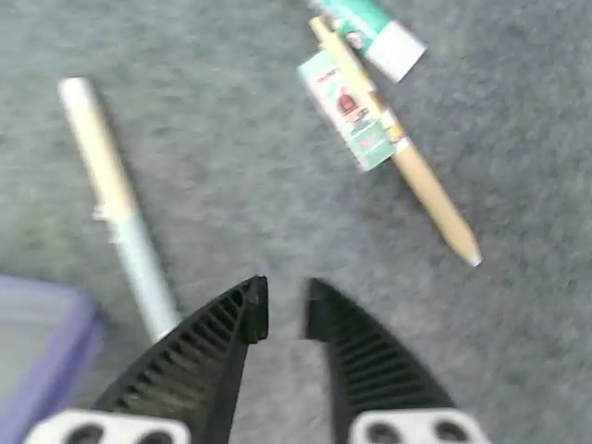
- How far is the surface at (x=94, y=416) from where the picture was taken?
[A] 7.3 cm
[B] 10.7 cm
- A
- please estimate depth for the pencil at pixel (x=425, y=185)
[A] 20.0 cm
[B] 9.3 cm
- A
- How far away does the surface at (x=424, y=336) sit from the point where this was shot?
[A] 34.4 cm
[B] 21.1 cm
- B
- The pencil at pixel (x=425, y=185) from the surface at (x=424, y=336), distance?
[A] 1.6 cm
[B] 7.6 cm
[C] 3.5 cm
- B
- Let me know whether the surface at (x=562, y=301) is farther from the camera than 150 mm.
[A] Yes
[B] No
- A
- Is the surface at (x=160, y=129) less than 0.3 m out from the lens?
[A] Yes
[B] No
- A
